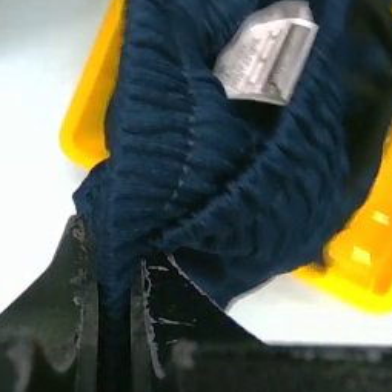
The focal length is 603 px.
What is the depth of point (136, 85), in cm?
12.4
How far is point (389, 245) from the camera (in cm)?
38.8
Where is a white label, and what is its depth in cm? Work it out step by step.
Position in the image: (263, 51)
Opposite edges: (233, 36), (304, 66)
Span in pixels = √((304 − 233)² + (66 − 36)²) = 77 px
Actual span ≈ 1.8 cm
Depth = focal length × actual span / span in pixels = 603 × 1.8 / 77 = 14.1 cm
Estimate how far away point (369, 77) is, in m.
0.153
